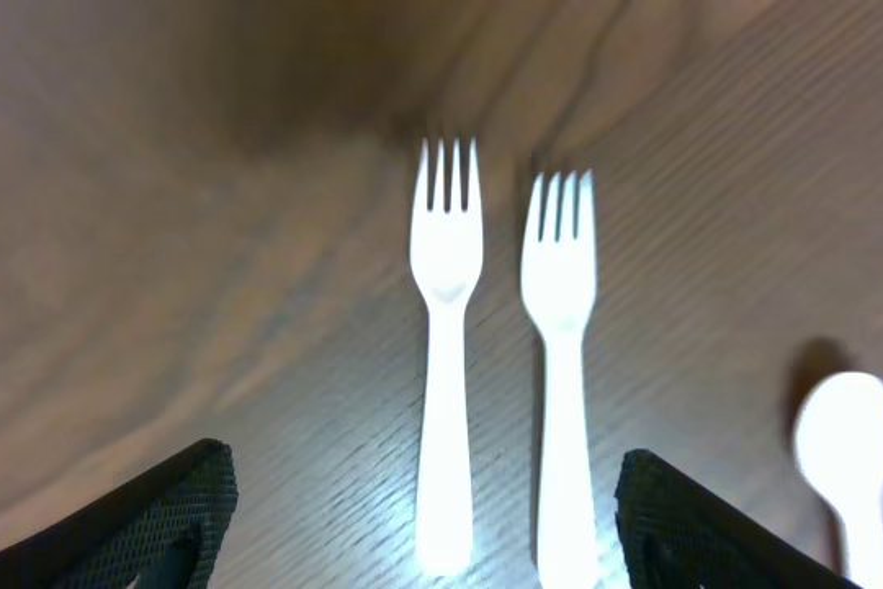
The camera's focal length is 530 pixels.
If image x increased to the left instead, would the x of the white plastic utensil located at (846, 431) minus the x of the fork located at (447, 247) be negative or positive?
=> Negative.
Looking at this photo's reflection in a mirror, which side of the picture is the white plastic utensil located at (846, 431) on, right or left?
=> Left.
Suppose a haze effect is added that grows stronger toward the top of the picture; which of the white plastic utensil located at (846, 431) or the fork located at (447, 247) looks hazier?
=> The fork.
